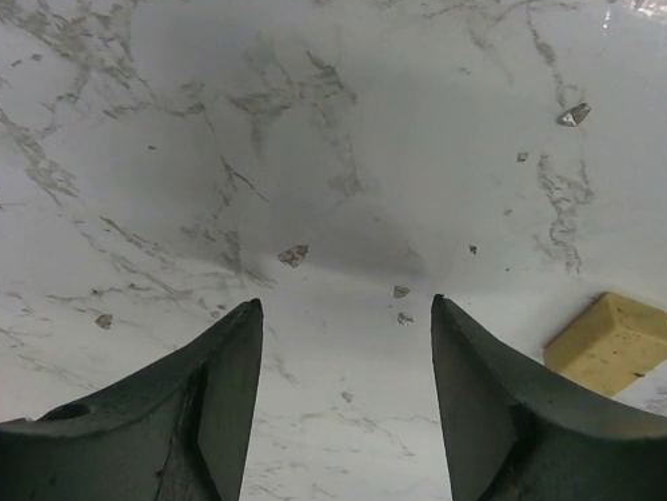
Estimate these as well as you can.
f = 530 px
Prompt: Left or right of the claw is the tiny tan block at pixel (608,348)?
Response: right

